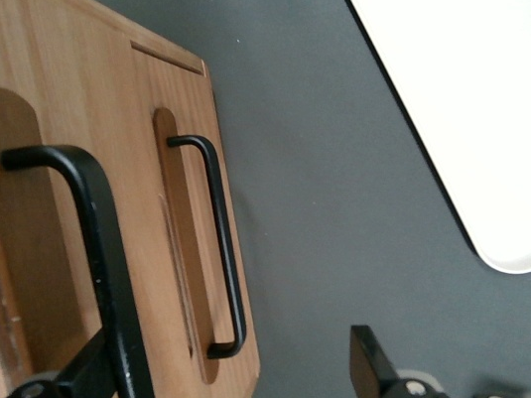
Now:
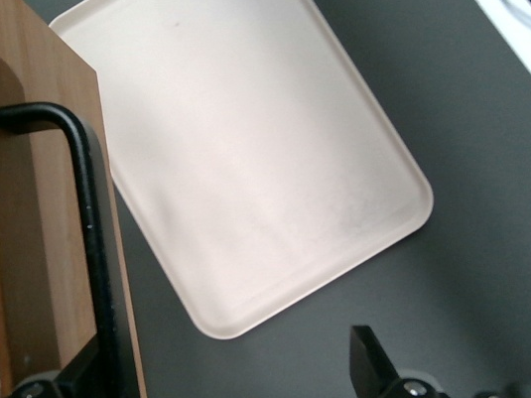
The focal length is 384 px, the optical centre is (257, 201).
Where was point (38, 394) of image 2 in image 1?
on the gripper
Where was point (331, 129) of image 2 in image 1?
out of view
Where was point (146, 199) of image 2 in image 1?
[430, 114]
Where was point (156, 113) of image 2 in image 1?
[454, 7]
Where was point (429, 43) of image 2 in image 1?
out of view
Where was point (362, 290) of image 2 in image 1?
out of view
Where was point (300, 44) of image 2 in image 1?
out of view
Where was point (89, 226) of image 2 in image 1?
moved
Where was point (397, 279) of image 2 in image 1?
out of view
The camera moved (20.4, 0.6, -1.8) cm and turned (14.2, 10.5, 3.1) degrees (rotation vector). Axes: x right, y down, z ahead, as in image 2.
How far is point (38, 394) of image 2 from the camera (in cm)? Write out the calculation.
In image 1: it moves with the camera, so can't triangulate
Depth ≈ 9.7 cm
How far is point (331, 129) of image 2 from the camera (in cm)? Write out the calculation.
In image 1: out of view, so can't triangulate
Depth ≈ 39.4 cm
